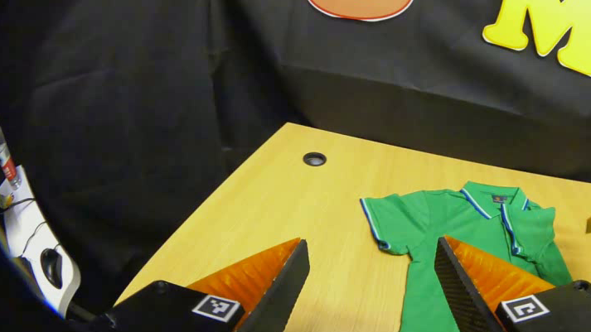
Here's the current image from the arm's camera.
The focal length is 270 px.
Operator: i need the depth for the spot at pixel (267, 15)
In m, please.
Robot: 0.210 m
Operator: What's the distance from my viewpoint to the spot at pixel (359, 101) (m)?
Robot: 0.229 m
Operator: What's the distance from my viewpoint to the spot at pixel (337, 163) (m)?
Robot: 0.225 m
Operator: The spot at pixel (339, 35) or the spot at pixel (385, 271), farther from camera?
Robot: the spot at pixel (339, 35)
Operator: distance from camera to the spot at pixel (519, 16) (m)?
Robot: 0.120 m
